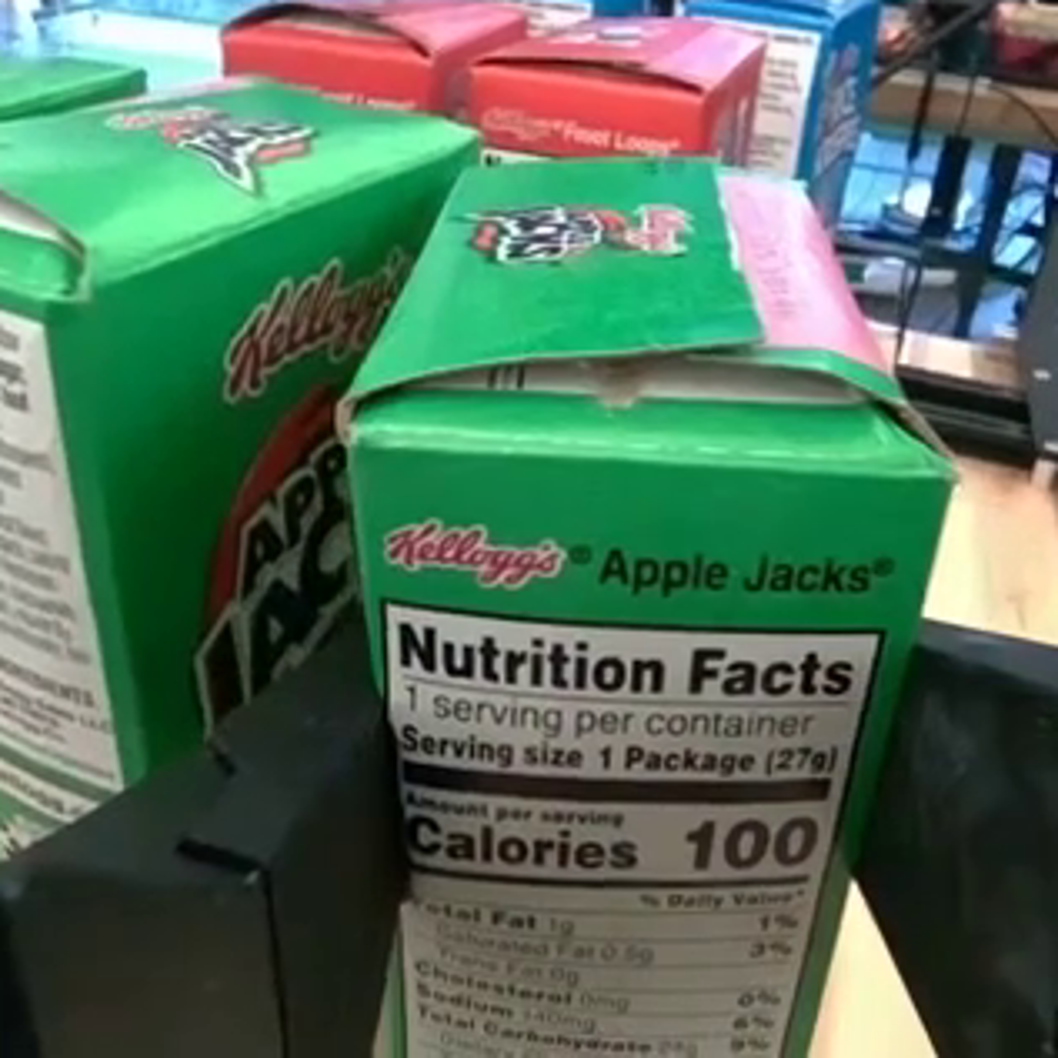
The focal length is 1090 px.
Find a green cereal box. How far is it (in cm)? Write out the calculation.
Pixel: (632, 592)
Edges: (362, 607), (922, 607)
Span in pixels = 922 - 362 = 560 px
Physical span ~ 4.1 cm
Depth = focal length * physical span / span in pixels = 1090 * 4.1 / 560 = 8.0 cm
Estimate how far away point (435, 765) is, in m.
0.086
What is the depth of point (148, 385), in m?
0.102
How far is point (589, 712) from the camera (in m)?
0.083
